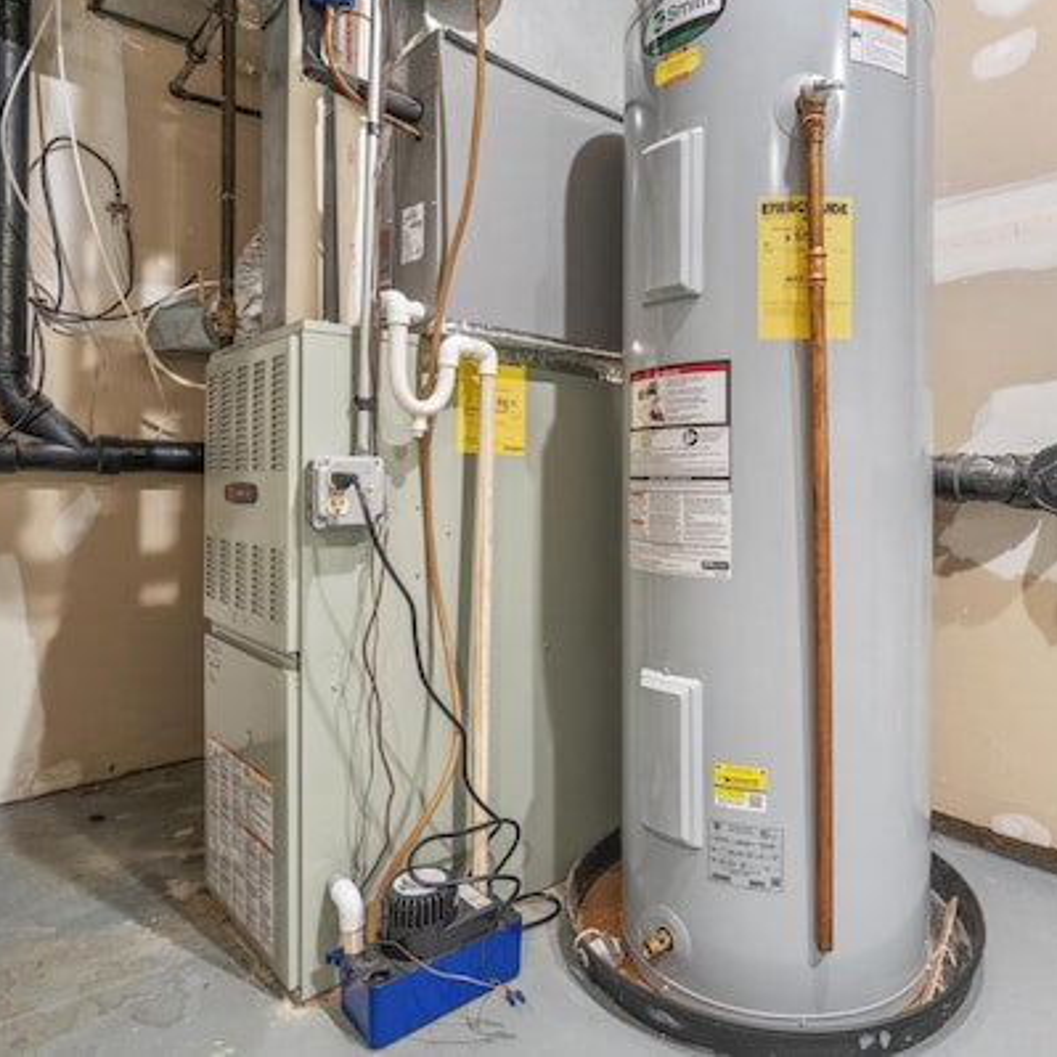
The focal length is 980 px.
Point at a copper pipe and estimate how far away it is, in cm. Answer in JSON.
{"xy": [822, 541], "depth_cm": 131.9}
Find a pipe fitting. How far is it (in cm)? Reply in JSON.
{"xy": [446, 358], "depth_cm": 148.6}
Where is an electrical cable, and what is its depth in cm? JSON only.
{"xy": [443, 711], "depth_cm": 158.3}
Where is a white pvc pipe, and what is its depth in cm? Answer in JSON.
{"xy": [483, 621], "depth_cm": 155.7}
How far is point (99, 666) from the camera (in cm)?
233.3
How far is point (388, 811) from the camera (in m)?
1.53
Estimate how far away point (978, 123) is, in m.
1.91
